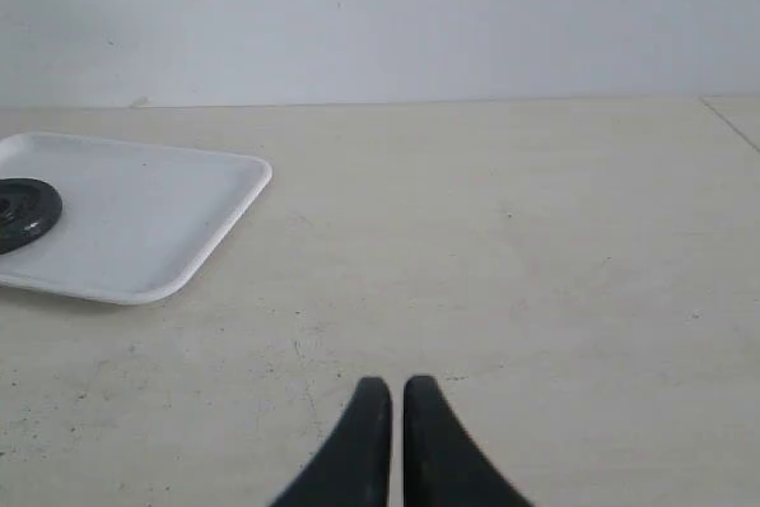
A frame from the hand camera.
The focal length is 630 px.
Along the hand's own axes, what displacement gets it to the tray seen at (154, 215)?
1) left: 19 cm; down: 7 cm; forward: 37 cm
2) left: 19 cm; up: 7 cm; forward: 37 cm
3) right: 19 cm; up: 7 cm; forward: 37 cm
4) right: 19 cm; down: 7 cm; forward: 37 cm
1
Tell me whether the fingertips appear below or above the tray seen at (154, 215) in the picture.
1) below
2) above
1
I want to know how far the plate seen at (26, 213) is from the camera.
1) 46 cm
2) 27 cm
1
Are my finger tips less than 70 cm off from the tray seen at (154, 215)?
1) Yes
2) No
1
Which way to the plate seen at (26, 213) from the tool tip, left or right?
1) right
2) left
2
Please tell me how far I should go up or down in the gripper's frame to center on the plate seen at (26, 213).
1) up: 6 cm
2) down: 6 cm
2
